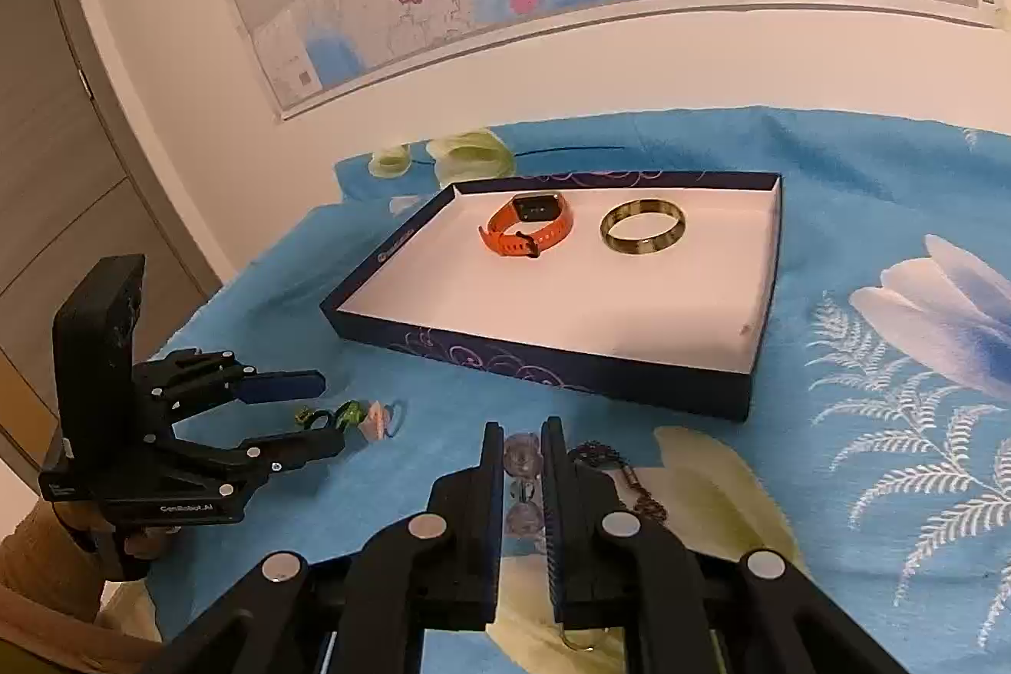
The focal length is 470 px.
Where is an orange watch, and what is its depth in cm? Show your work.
Pixel: (552, 209)
Edge pixels: (491, 249), (566, 201)
Apparent span = sqrt((566 - 491)^2 + (249 - 201)^2) = 89 px
Real span: about 7.0 cm
Distance from the camera = focal length * real span / apparent span = 470 * 7.0 / 89 = 37.0 cm
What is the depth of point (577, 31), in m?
0.374
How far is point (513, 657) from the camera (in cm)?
14.4
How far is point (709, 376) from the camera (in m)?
0.181
